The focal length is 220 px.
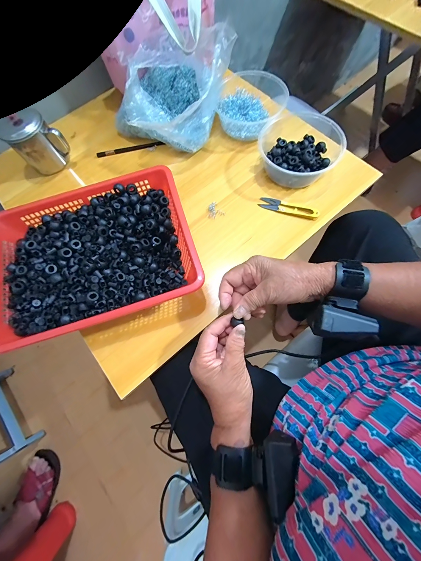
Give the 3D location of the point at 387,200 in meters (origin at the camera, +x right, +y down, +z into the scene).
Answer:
(0.771, -0.346, 0.966)

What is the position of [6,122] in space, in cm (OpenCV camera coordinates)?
(-36.0, -28.0, 39.3)

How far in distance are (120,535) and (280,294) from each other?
923mm

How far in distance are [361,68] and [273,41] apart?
2.286 feet

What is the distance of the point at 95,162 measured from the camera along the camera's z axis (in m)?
0.473

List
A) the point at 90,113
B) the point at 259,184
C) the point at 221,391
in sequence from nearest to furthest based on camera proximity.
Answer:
the point at 221,391 → the point at 259,184 → the point at 90,113

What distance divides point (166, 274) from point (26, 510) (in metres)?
0.840

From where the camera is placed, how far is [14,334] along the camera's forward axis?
1.039 ft

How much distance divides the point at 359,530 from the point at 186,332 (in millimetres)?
265

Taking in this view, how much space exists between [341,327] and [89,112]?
672 millimetres

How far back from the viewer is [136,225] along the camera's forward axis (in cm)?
35.6

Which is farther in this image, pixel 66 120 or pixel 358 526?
pixel 66 120

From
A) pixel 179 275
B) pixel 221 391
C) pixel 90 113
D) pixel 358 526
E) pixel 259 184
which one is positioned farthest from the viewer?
pixel 90 113

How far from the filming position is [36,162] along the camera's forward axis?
436 millimetres

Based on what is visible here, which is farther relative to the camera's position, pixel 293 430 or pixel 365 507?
pixel 293 430

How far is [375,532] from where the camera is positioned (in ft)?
0.465

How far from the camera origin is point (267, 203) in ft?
1.355

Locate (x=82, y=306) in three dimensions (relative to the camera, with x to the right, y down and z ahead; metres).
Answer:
(-0.178, 0.036, 0.308)

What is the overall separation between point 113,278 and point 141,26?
466 mm

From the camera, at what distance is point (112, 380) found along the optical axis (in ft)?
1.103

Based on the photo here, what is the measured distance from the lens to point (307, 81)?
90.9 centimetres

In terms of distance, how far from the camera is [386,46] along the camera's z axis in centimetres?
69.8

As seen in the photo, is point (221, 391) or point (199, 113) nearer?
point (221, 391)
